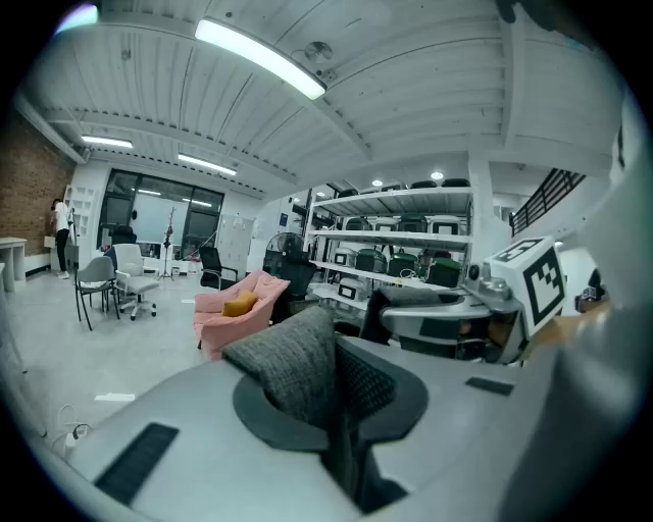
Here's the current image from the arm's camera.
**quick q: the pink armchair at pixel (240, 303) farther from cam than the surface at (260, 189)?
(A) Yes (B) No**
(B) No

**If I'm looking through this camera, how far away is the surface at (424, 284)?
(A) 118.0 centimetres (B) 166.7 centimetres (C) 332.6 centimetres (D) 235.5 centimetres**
(A) 118.0 centimetres

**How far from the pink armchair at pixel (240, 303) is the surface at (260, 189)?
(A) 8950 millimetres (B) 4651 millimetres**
(B) 4651 millimetres

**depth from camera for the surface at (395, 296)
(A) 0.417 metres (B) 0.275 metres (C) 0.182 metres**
(C) 0.182 metres

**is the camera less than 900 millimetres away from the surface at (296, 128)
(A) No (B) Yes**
(A) No

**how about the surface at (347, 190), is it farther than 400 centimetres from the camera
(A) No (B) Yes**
(A) No

